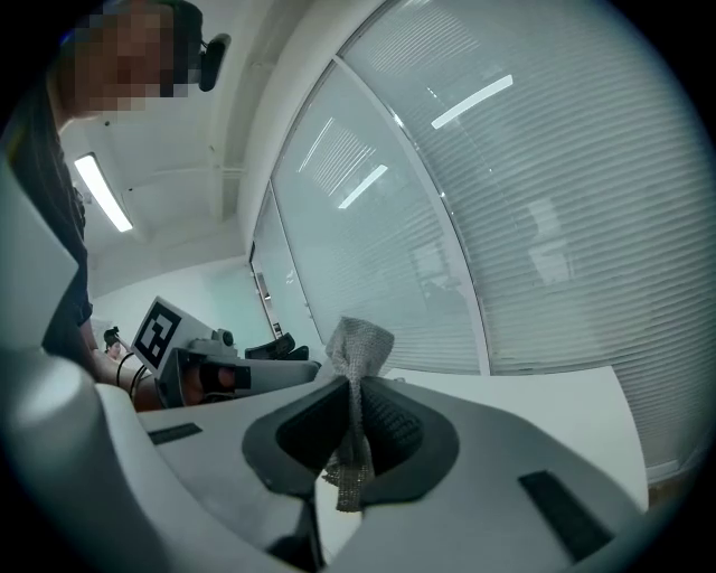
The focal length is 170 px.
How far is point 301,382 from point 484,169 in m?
0.576

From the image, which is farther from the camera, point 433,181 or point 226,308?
point 226,308

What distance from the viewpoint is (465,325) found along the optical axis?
1.566 feet

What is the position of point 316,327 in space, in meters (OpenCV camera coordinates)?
(-0.314, 0.278, 1.231)

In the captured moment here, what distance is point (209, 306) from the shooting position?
2127 mm

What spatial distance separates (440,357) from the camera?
1.877ft

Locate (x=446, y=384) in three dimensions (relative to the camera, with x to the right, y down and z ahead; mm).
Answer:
(294, 310, 477)

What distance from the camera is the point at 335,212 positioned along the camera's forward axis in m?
0.779

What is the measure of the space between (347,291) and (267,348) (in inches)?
23.48

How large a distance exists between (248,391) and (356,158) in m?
0.802

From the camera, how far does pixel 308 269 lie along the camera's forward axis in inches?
44.00

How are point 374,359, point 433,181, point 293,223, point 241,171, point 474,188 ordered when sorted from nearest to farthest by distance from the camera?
point 374,359 < point 474,188 < point 433,181 < point 293,223 < point 241,171

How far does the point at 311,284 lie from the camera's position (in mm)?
1131

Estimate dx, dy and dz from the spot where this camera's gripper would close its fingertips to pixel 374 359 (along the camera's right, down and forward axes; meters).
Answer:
(0.018, -0.006, 0.002)

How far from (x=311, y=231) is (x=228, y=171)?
2124 millimetres

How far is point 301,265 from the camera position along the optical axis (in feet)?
3.872

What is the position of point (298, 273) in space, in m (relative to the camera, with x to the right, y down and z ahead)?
(-0.456, -0.128, 1.244)

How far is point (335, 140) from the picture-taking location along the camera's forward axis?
646 mm

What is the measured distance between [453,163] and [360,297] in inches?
24.94

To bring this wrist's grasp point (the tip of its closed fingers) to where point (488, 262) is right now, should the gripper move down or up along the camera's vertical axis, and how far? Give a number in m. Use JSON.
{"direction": "up", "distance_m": 0.129}

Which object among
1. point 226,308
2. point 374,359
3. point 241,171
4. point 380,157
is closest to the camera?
point 374,359

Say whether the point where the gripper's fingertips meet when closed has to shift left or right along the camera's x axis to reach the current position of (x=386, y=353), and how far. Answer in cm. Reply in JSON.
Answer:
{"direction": "right", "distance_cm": 2.7}

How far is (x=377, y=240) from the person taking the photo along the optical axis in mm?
644

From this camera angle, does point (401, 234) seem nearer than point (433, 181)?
No

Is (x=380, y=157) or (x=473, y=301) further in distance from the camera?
(x=380, y=157)

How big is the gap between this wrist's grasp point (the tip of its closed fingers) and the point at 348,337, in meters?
0.022

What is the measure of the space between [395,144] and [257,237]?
205.9 centimetres
